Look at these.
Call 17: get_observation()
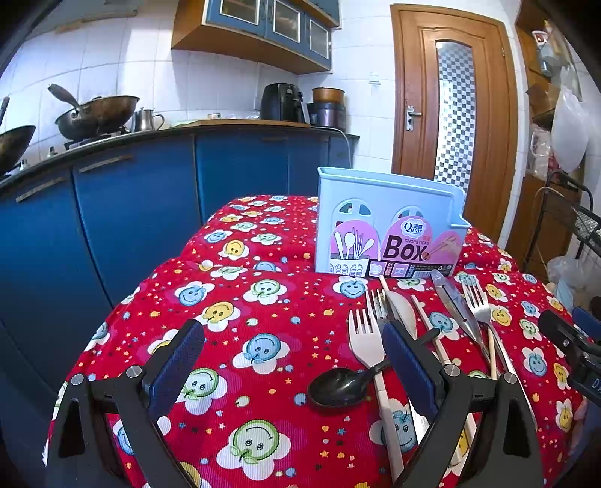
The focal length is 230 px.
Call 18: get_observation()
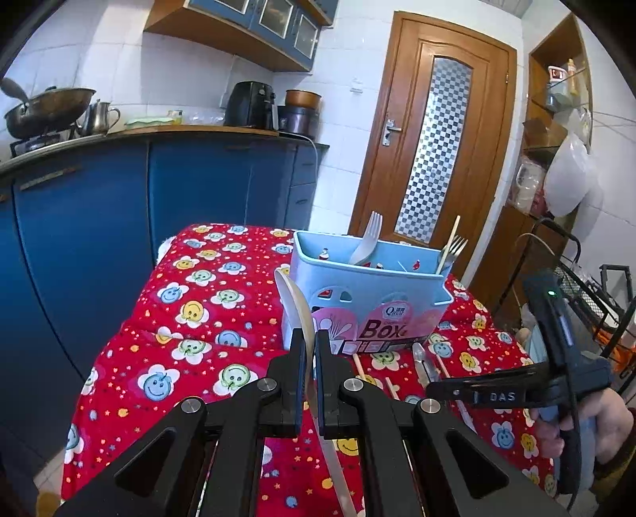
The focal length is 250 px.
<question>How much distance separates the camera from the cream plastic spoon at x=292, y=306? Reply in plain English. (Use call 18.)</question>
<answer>The estimated depth of the cream plastic spoon at x=292, y=306 from the camera is 130 millimetres.</answer>
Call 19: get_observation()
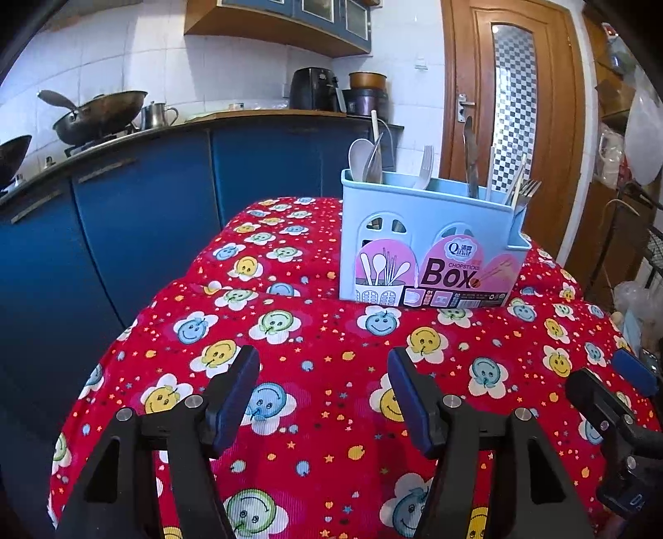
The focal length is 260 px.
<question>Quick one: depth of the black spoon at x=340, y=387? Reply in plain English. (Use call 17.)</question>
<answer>The black spoon at x=340, y=387 sits 123 millimetres from the camera.</answer>
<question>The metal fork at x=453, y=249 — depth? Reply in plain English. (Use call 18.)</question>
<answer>The estimated depth of the metal fork at x=453, y=249 from the camera is 272 millimetres.</answer>
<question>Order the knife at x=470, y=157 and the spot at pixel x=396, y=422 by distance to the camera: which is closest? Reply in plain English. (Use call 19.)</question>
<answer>Between the knife at x=470, y=157 and the spot at pixel x=396, y=422, the one more in the foreground is the spot at pixel x=396, y=422.</answer>
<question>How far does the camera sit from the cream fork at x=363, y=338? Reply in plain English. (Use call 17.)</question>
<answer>The photo places the cream fork at x=363, y=338 at a depth of 170 millimetres.</answer>
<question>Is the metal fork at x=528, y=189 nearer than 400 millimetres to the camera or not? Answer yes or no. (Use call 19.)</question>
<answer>Yes.</answer>
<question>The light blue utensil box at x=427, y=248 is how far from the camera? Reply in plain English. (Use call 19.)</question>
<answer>The distance between the lens and the light blue utensil box at x=427, y=248 is 193 millimetres.</answer>
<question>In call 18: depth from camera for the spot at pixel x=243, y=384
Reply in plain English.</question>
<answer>The spot at pixel x=243, y=384 has a depth from the camera of 196 millimetres.</answer>
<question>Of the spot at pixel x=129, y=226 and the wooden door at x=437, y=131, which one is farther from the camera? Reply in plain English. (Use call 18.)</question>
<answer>From the camera's viewpoint, the farther of the wooden door at x=437, y=131 and the spot at pixel x=129, y=226 is the wooden door at x=437, y=131.</answer>
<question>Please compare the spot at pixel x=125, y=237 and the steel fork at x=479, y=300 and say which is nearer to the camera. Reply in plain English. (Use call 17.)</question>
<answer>Depth-wise, of the spot at pixel x=125, y=237 and the steel fork at x=479, y=300, the nearer is the steel fork at x=479, y=300.</answer>
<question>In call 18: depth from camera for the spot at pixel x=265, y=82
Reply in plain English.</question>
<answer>Seen from the camera, the spot at pixel x=265, y=82 lies at a depth of 1328 millimetres.</answer>
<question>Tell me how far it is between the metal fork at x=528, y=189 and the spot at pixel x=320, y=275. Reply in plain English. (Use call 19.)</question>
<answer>Straight-line distance, the metal fork at x=528, y=189 to the spot at pixel x=320, y=275: 255 millimetres.</answer>
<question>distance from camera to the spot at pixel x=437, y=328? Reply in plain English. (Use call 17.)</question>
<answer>From where the picture was taken, the spot at pixel x=437, y=328 is about 158 millimetres away.</answer>
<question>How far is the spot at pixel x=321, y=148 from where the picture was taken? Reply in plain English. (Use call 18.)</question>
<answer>The camera sees the spot at pixel x=321, y=148 at a depth of 1459 millimetres.</answer>
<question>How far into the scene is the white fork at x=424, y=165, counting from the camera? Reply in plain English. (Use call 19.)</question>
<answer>Along the camera's viewing axis, the white fork at x=424, y=165 is 199 millimetres out.</answer>
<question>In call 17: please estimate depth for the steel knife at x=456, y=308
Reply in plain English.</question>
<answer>Relative to the camera, the steel knife at x=456, y=308 sits at a depth of 190 millimetres.</answer>
